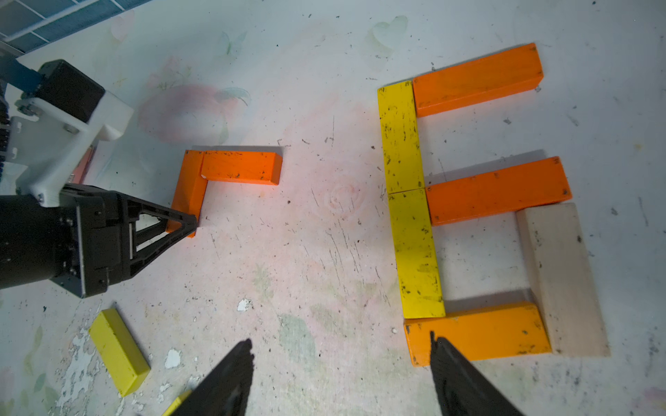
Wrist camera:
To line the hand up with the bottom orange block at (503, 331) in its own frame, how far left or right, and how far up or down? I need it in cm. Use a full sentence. To center the bottom orange block at (503, 331) on the tool axis, the gripper moves 11.1 cm right and 4.7 cm down.
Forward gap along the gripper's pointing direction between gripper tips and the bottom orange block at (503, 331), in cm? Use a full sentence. The axial distance from the jaws to the bottom orange block at (503, 331) is 4.6 cm.
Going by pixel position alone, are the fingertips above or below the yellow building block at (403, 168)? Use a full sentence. In the picture, the fingertips are below the yellow building block at (403, 168).
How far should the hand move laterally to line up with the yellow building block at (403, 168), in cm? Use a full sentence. The horizontal offset in the image from the tool tip to the yellow building block at (403, 168) is 5.4 cm right.
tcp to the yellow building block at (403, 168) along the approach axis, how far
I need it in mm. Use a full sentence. Along where the gripper points, the separation between its tips and the yellow building block at (403, 168) is 125 mm.
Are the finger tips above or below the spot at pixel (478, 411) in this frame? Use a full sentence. In the frame, the finger tips are above the spot at pixel (478, 411).
